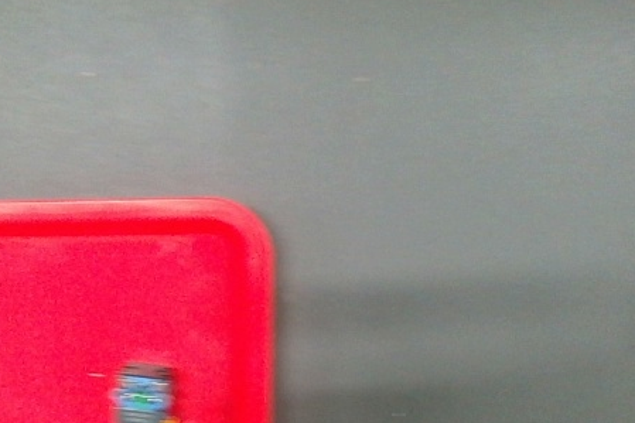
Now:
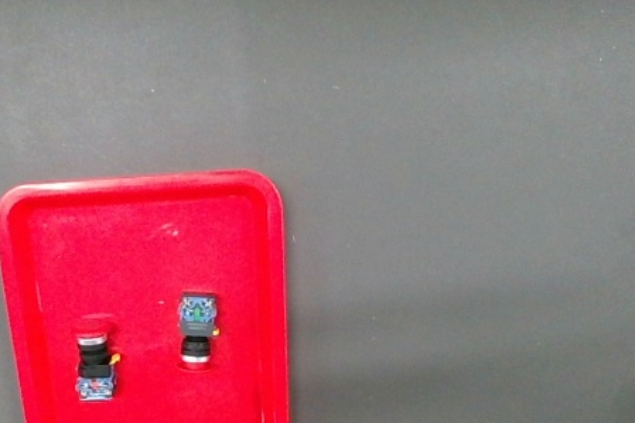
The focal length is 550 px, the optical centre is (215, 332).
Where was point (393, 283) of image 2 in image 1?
[427, 369]
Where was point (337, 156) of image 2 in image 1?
[355, 183]
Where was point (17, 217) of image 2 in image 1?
out of view
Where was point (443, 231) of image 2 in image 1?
[505, 300]
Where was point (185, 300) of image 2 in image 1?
[126, 379]
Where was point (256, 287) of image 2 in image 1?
[228, 363]
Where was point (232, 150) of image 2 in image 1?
[202, 167]
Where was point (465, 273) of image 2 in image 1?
[534, 362]
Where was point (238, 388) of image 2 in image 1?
out of view
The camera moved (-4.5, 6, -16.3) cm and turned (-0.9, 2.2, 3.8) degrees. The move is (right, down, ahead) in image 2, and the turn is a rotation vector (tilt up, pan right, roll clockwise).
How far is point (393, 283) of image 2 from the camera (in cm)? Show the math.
In image 1: (427, 369)
Lens distortion: small
Without the rotation = (427, 369) rotated by (0.9, -2.2, -3.8) degrees = (405, 347)
Parallax in y = 347 - 283 = 64 px
Pixels from centre = 347 - 332 = 15 px
Depth = (focal length * move down - pixels from centre * move ahead) / parallax = (550 * 6 - 15 * (-16.3)) / 64 = (3300 - (-244.5)) / 64 = 3544.5 / 64 = 55.4 cm
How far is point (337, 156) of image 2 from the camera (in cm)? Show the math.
In image 1: (355, 183)
Lens distortion: small
Without the rotation = (355, 183) rotated by (0.9, -2.2, -3.8) degrees = (323, 167)
Parallax in x = 323 - 337 = -14 px
Pixels from centre = 323 - 215 = 108 px
Depth = (focal length * move right - pixels from centre * move ahead) / parallax = (550 * (-4.5) - 108 * (-16.3)) / (-14) = (-2475 - (-1760.4)) / (-14) = -714.6 / (-14) = 51.0 cm
